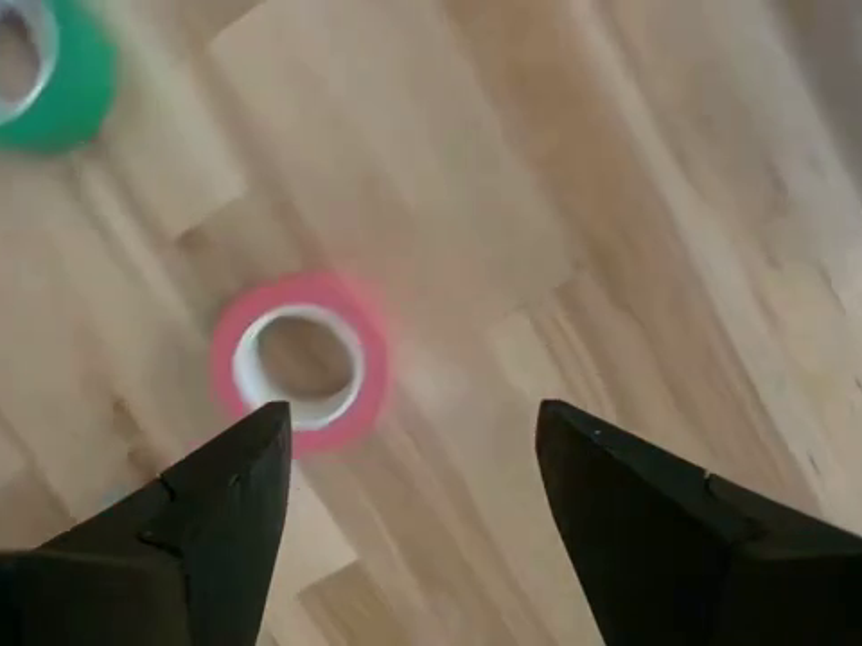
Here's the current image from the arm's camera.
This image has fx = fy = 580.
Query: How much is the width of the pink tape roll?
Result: ~2.4 inches
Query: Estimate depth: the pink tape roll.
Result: ~7.6 inches
